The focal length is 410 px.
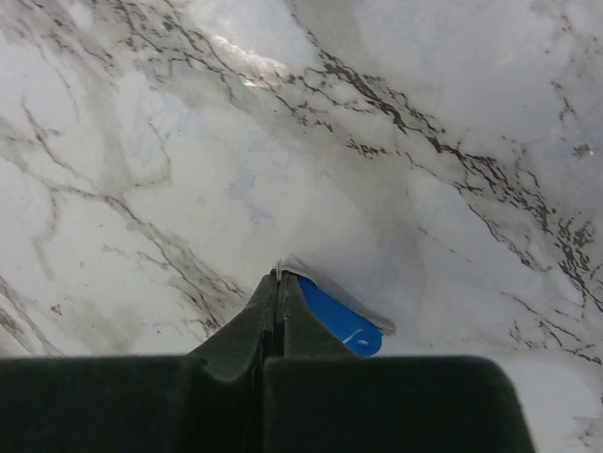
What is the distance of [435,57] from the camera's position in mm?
113

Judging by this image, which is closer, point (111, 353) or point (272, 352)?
point (272, 352)

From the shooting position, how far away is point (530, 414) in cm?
15.5

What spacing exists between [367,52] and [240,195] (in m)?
0.066

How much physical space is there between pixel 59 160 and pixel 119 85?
5.0 centimetres

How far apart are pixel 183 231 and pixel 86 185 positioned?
4.8 cm

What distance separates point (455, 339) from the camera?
15.0 centimetres

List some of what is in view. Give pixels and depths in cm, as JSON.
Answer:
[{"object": "blue-capped key", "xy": [338, 324], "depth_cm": 15.5}]

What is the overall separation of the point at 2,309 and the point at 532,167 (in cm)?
27.4

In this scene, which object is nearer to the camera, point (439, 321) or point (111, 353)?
point (439, 321)

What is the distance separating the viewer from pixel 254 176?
146 mm

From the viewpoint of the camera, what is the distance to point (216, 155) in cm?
14.7

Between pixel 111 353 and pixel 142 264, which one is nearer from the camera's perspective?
pixel 142 264

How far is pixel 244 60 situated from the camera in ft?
0.423

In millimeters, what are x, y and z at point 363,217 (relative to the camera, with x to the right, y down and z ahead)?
(21, -3, 140)

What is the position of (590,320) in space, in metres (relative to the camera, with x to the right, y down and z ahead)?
(0.095, 0.031, 0.132)

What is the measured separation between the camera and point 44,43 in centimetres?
14.8

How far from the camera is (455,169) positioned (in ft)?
0.408
